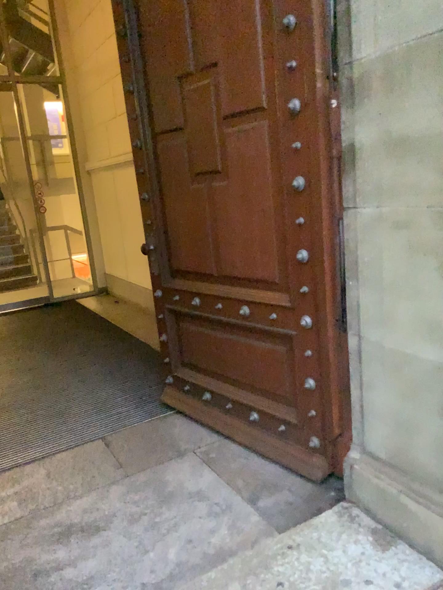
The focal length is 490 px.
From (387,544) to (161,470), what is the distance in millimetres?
1127

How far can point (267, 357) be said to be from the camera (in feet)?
8.04

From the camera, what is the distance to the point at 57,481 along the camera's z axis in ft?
8.07

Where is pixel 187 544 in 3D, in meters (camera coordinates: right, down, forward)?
(-0.13, 1.02, 1.95)

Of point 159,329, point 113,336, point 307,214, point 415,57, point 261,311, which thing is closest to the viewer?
point 415,57

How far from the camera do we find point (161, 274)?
3035 millimetres

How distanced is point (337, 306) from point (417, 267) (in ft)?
1.50

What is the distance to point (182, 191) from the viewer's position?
271cm

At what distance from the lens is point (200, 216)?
2.62 meters

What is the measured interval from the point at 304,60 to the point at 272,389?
1.51m

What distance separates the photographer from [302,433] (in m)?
2.38

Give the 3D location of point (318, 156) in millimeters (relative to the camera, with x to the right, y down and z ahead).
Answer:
(390, -525, 1953)

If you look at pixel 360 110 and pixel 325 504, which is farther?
pixel 325 504

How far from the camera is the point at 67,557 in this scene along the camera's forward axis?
194 centimetres

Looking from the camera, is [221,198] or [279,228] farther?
[221,198]

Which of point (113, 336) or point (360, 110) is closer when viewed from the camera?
point (360, 110)

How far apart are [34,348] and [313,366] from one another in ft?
10.5

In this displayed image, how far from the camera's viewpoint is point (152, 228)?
3035 mm

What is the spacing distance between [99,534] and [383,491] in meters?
1.17

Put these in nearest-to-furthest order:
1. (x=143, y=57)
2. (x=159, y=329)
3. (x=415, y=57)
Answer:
(x=415, y=57) → (x=143, y=57) → (x=159, y=329)

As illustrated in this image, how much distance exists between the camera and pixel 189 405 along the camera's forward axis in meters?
3.00

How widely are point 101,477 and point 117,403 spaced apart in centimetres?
86

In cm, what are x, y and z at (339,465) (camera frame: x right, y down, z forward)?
(54, 81, 223)
